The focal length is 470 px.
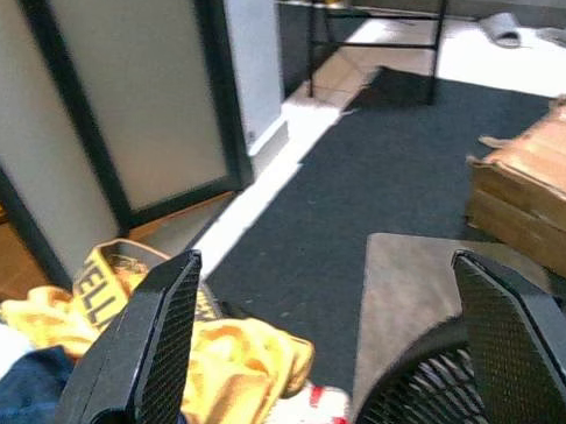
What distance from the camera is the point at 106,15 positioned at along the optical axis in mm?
845

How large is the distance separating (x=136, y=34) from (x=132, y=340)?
0.921 metres

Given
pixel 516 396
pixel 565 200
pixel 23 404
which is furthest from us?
pixel 565 200

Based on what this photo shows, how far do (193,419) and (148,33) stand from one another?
814 millimetres

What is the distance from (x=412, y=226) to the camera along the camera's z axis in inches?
42.43

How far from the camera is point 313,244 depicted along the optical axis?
1068mm

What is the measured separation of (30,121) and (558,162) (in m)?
0.973

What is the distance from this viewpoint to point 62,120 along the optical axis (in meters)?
0.873

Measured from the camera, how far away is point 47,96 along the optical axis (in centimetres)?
83.3

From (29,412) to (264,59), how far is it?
1022 millimetres

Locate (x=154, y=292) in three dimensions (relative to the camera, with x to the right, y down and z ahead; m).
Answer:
(-0.024, 0.015, 0.088)

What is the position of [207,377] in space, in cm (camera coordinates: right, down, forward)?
(-4.2, 9.4, 26.7)

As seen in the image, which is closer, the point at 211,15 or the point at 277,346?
the point at 277,346

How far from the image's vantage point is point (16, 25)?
76.3 cm

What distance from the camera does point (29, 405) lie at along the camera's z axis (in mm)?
218

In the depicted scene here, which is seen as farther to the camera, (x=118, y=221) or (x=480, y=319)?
(x=118, y=221)

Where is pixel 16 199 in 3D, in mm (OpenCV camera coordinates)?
(-412, -19, 725)

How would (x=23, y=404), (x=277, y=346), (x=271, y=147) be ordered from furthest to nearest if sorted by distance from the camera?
(x=271, y=147) > (x=277, y=346) > (x=23, y=404)

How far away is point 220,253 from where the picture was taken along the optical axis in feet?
3.524

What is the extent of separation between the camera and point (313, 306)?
37.25 inches

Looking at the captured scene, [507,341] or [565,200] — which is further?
[565,200]

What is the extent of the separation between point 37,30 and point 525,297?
90.4cm

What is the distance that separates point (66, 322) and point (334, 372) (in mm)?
640
